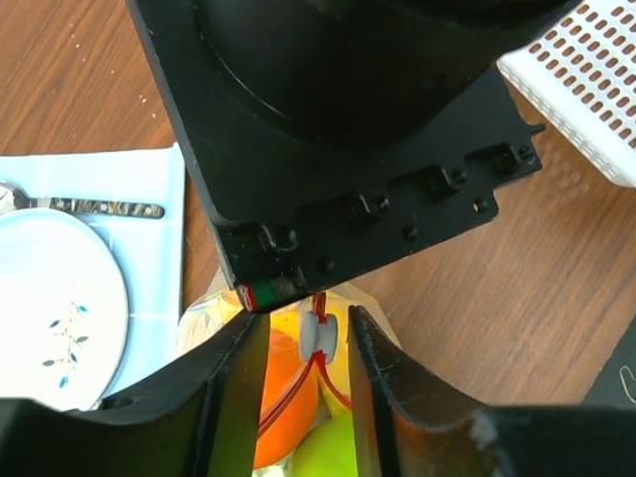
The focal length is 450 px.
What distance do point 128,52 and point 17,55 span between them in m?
0.133

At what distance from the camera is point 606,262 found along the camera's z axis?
0.320m

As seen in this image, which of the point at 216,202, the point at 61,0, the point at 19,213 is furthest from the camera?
the point at 61,0

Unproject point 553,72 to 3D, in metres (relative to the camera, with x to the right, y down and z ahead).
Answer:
(0.183, -0.129, 0.340)

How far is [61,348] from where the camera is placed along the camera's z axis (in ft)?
1.326

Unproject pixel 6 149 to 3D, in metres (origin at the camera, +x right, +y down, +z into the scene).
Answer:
(-0.318, -0.091, 0.464)

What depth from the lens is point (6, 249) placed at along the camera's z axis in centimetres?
43.2

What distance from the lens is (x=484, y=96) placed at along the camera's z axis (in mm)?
100

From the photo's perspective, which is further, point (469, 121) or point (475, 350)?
point (475, 350)

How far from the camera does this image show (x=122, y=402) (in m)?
0.072

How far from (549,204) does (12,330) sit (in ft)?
1.570

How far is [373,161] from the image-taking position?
0.292 feet

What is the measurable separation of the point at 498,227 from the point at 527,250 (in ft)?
0.089

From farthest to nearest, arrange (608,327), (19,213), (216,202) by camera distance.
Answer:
(19,213), (608,327), (216,202)

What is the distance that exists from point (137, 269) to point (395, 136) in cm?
36.7

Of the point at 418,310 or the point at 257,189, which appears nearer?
the point at 257,189

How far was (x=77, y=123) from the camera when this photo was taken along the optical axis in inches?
17.62

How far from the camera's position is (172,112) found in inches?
3.29

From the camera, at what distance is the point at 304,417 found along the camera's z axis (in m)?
0.230

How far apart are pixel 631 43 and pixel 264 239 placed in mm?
383

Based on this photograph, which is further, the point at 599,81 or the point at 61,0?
the point at 61,0

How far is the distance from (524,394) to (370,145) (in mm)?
303

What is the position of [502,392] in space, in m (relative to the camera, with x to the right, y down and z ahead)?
(0.136, 0.113, 0.325)
